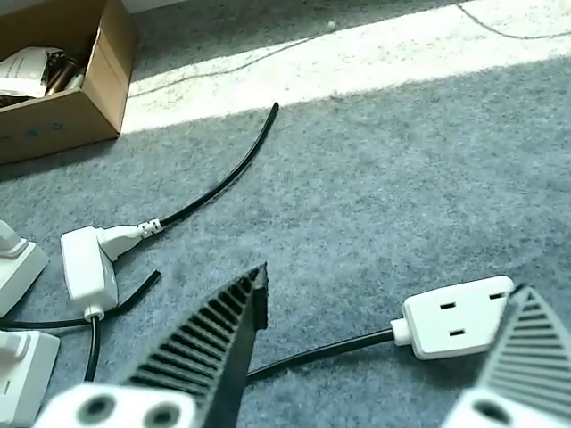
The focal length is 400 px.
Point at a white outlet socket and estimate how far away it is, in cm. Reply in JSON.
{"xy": [455, 316], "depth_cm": 18.0}
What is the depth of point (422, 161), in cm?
24.8
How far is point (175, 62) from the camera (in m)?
0.365
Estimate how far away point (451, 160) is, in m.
0.244
